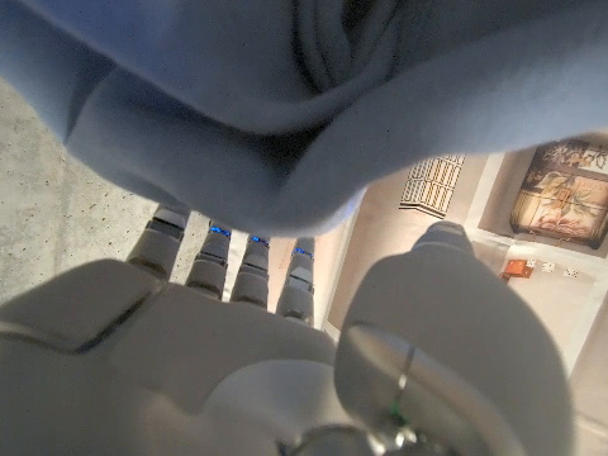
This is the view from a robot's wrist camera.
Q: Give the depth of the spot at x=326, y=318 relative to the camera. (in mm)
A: 478 mm
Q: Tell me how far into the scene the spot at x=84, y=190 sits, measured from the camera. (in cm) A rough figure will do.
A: 40 cm
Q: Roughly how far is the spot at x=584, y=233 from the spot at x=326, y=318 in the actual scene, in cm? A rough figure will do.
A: 38 cm
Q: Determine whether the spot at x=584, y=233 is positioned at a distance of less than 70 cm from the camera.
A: Yes
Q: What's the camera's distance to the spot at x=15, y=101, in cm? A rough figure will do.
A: 31 cm
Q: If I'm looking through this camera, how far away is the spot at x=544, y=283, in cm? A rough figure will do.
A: 41 cm
